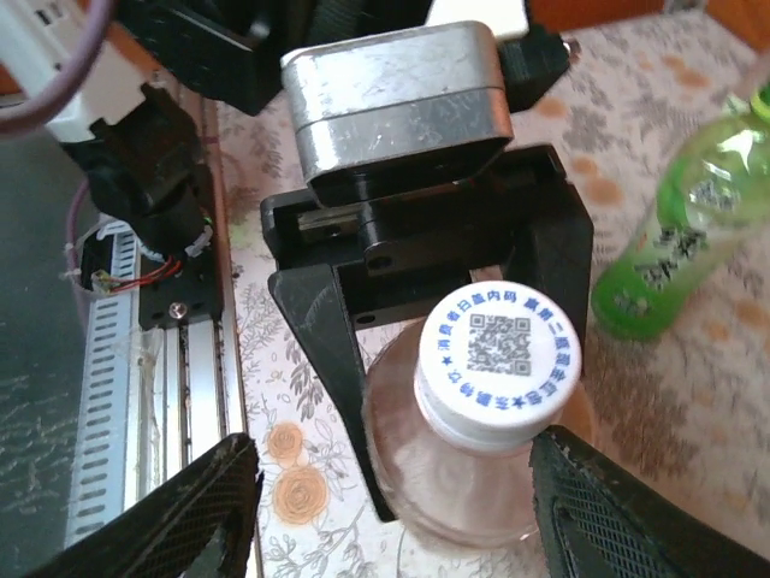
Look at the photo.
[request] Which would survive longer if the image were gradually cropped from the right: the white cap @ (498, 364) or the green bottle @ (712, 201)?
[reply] the white cap
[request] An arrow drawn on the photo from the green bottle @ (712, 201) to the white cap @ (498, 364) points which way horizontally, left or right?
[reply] left
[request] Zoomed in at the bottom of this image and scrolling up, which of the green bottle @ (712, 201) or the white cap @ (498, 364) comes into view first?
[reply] the white cap
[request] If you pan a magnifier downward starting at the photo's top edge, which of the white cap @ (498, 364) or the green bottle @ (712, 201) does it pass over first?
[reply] the green bottle
